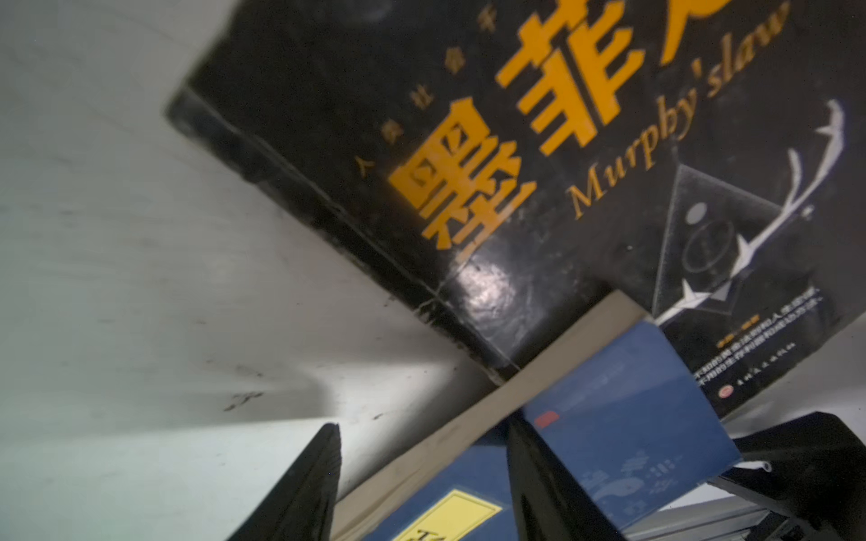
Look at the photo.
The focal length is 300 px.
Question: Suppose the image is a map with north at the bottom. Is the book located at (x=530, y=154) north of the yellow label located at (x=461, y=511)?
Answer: No

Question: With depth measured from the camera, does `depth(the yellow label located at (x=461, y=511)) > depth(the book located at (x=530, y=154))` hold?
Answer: Yes

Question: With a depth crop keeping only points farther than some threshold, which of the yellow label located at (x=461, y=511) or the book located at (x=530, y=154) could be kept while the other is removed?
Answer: The yellow label

